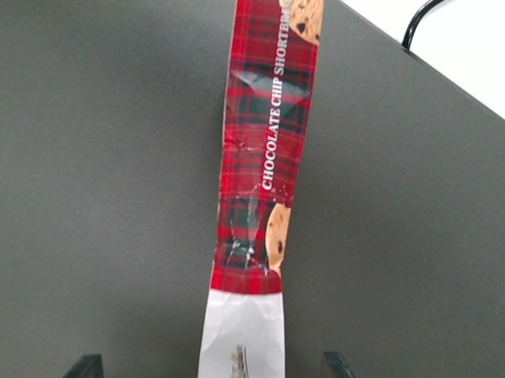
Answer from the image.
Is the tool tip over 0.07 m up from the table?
Yes.
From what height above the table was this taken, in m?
It's 0.25 m up.
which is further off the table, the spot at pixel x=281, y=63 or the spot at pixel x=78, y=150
It's the spot at pixel x=281, y=63.
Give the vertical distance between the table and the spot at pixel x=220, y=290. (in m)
Its height is 0.08 m.
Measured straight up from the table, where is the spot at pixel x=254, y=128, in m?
It's 0.10 m up.
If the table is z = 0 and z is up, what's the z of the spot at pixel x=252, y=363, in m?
It's 0.09 m up.
